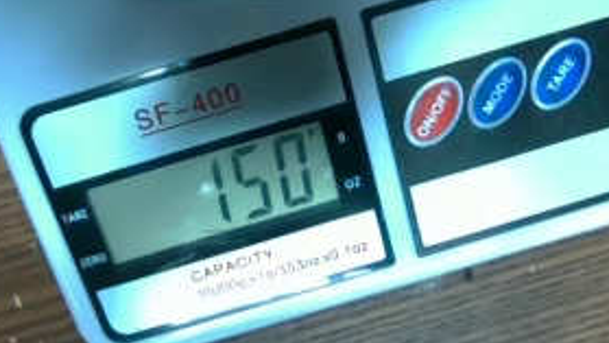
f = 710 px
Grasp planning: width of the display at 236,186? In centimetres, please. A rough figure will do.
2
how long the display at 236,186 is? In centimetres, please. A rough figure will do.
5
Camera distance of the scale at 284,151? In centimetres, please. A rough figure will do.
15
